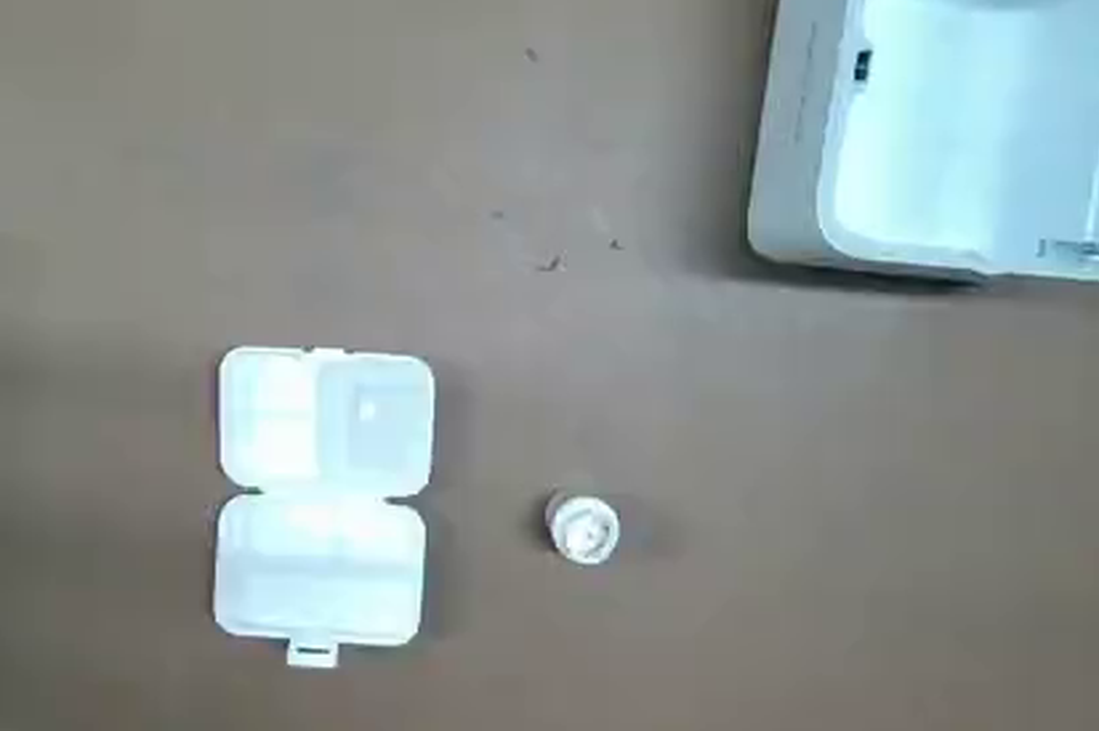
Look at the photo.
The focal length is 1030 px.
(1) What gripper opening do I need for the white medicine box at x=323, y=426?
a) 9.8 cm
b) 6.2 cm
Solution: a
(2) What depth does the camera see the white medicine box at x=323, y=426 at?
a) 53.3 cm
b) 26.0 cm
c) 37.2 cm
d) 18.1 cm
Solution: a
